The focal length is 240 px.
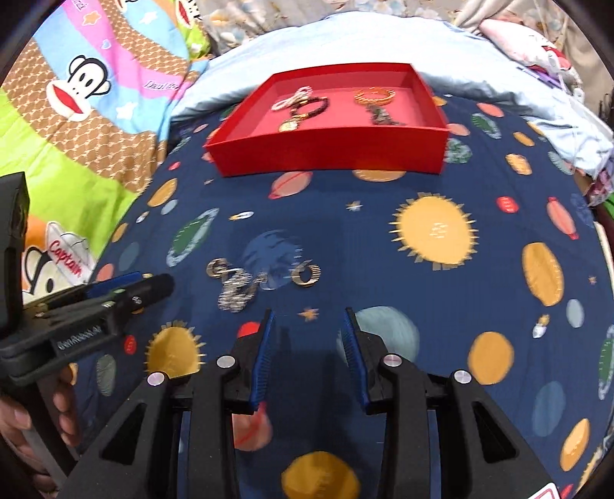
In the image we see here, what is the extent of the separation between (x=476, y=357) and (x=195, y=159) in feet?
1.323

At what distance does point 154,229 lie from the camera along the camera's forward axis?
9.79 inches

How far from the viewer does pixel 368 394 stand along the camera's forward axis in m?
0.066

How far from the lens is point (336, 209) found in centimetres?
19.5

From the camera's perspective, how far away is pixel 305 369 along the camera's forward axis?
0.140m

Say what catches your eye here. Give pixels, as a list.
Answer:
- monkey-print blanket (77, 96)

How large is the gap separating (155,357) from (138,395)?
143mm

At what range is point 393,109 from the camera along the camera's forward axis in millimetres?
265

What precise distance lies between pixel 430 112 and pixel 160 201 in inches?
14.09

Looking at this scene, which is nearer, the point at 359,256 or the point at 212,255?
the point at 359,256

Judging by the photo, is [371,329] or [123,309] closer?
[123,309]

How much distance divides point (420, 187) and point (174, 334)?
0.249m

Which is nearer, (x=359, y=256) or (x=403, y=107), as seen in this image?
(x=359, y=256)

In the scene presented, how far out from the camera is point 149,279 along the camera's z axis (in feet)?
0.453

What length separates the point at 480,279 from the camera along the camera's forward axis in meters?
0.138

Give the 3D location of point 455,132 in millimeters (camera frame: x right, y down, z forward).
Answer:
(179, -153, 219)

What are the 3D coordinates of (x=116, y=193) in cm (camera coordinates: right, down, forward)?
(-36.8, -12.5, 33.2)

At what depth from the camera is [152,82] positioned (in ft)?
1.380
